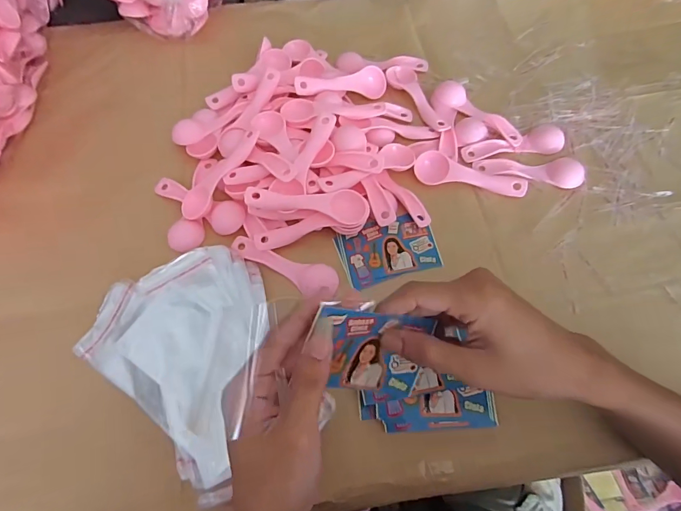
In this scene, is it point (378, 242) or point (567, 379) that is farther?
point (378, 242)

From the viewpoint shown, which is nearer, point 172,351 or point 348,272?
point 172,351

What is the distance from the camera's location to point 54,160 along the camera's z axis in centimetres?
47.3

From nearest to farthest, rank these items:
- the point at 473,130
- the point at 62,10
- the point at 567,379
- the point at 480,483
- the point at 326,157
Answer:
1. the point at 567,379
2. the point at 480,483
3. the point at 326,157
4. the point at 473,130
5. the point at 62,10

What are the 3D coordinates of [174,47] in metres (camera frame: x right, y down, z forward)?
(-0.218, -0.273, 0.526)

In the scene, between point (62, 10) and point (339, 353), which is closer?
point (339, 353)

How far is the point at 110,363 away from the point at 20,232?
0.757ft

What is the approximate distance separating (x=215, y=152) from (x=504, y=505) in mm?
597

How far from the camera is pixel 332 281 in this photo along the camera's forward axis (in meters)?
0.376

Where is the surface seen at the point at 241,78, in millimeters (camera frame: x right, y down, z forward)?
(-113, -202, 456)

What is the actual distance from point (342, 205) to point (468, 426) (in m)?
0.220

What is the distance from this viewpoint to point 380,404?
1.081 feet

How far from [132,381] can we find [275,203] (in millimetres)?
195

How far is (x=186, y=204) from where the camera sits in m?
0.404

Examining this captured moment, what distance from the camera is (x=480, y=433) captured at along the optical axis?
12.99 inches

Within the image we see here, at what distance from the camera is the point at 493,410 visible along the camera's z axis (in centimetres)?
33.0

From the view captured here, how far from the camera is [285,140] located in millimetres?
412

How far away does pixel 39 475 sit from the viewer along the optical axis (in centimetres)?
40.9

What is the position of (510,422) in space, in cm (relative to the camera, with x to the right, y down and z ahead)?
(13.7, 13.5, 32.7)

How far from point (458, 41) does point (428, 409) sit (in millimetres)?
447

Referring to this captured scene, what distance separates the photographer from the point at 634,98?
0.460 metres

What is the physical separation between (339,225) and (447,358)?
17.7cm

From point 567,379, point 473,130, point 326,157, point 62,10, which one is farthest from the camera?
point 62,10
